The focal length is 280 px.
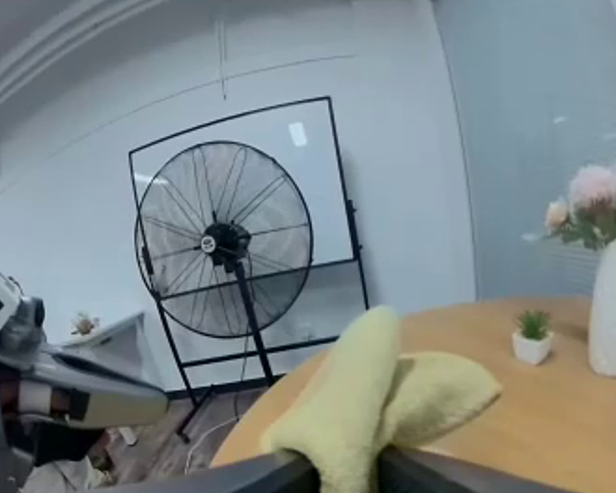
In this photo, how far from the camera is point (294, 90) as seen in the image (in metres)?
1.813

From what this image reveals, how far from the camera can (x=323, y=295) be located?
5.607 ft

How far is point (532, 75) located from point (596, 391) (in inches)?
44.18

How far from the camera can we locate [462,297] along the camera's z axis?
1.564 m

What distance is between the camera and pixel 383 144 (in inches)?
66.31

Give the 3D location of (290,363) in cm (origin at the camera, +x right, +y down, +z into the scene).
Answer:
(-14.2, 79.9, 185.3)

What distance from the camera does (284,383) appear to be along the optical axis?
18.80 inches

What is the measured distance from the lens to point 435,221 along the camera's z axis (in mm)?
1624

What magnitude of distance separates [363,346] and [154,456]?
191.0 cm

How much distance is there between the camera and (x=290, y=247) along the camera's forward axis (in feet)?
3.762

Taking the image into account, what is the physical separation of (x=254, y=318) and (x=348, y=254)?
613mm

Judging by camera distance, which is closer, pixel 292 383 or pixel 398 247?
pixel 292 383

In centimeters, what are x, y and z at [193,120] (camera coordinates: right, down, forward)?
(-79.2, -87.0, 191.3)

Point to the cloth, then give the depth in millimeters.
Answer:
(364, 389), 95 millimeters

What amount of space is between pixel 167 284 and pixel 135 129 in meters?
1.404

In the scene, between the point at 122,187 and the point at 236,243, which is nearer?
the point at 236,243

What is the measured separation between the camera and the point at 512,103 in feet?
3.164
